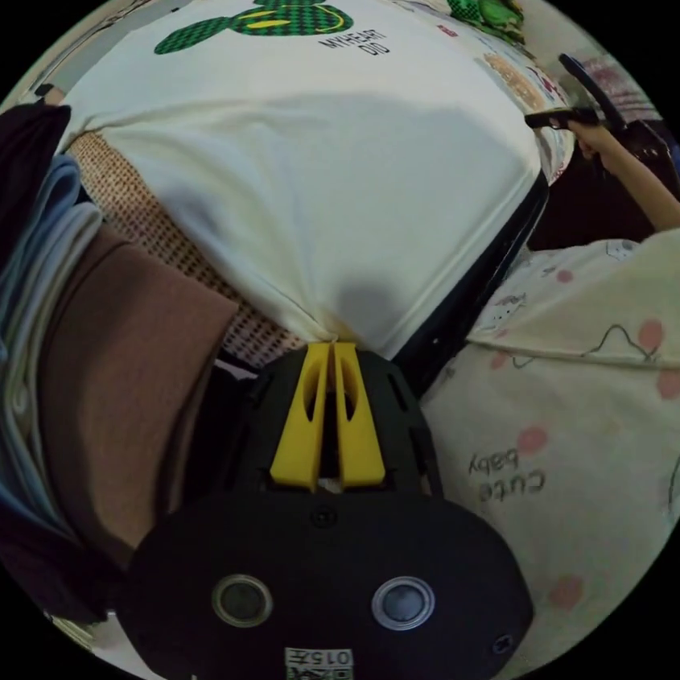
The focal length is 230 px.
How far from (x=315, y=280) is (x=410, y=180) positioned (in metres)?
0.128

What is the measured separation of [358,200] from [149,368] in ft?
0.604

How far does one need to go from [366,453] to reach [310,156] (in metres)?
0.211

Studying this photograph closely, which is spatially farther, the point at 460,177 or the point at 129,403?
the point at 460,177

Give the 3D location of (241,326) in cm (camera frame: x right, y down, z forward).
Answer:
(-8.2, -1.1, 17.7)

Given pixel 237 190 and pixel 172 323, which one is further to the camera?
pixel 237 190

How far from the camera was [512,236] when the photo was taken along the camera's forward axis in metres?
0.217

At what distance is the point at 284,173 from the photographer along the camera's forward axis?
0.499 ft

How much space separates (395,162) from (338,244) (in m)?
0.098

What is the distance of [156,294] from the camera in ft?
0.263

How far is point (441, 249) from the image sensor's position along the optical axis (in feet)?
0.625

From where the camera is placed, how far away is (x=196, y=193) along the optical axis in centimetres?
14.1

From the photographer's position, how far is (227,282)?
16.5cm

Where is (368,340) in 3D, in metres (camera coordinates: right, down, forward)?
(0.025, 0.001, 0.194)

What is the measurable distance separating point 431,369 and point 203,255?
236 millimetres

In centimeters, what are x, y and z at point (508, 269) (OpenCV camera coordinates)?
(19.8, -8.2, 21.5)

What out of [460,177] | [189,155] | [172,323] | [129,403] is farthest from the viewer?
[460,177]

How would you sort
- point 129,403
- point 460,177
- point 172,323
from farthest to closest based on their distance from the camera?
point 460,177 > point 172,323 > point 129,403

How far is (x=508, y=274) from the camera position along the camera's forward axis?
21.0 cm

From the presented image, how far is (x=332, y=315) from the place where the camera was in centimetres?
18.4

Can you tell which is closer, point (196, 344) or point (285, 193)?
point (196, 344)

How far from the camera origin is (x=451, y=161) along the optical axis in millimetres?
173

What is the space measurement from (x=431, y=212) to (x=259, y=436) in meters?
0.218
